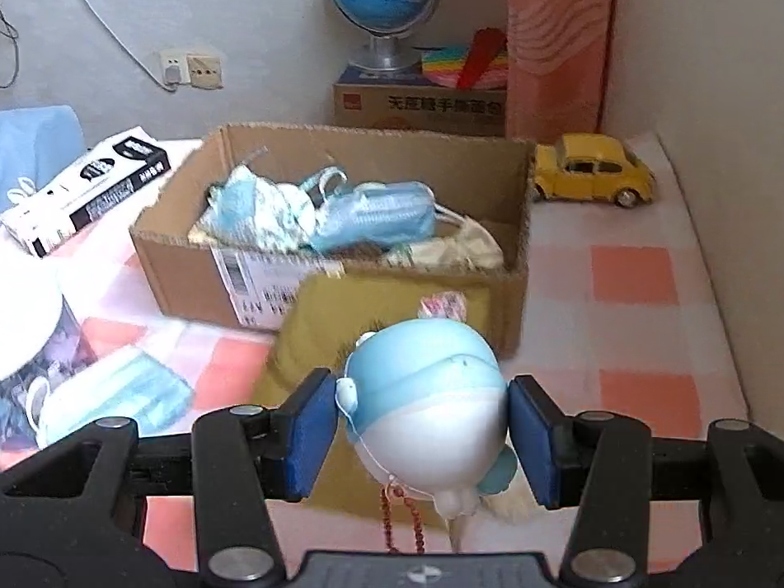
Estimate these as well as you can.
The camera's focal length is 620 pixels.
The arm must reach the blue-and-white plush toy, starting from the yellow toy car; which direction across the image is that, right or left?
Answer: left
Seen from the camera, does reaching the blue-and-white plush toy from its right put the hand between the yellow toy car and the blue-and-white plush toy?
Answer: yes
